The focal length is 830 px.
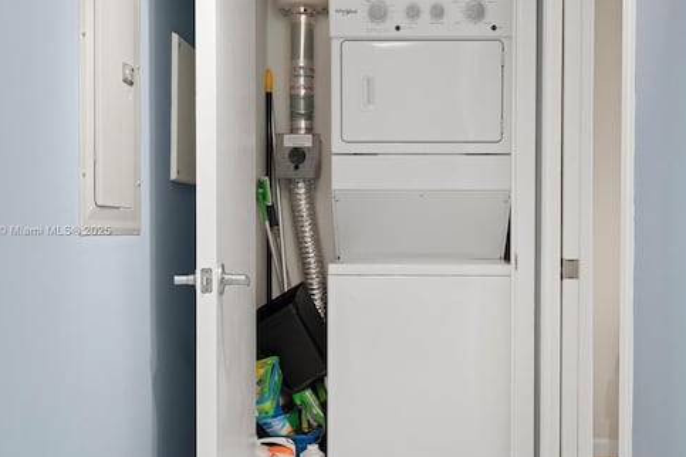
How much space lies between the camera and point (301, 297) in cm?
304

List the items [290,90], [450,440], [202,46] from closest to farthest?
[202,46] < [450,440] < [290,90]

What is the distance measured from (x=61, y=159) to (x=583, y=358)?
1.39 meters

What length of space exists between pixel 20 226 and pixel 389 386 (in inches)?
62.3

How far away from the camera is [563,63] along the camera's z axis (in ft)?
7.11

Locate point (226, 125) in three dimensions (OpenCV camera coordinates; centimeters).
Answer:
(-27, -24, 193)

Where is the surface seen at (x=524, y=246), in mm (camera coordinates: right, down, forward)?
(535, 52, 2408)

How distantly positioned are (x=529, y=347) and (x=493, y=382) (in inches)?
11.5

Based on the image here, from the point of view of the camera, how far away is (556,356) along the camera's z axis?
7.18 ft

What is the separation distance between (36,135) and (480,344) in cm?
166

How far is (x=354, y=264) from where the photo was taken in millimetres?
2735

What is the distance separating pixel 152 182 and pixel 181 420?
2.28 feet

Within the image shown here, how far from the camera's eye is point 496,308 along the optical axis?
8.74 ft

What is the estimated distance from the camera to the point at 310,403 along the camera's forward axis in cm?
300

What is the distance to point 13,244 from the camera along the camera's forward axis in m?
1.36

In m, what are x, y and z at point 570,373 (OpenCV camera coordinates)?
(0.61, 0.39, 2.18)

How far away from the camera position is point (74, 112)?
1.58 metres

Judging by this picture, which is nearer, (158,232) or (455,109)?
(158,232)

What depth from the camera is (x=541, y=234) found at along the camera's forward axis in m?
2.26

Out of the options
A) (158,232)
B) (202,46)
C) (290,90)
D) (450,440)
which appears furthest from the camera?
(290,90)

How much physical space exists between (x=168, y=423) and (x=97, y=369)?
576 millimetres

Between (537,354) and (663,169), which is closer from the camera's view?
(663,169)

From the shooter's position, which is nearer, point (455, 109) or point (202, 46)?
point (202, 46)
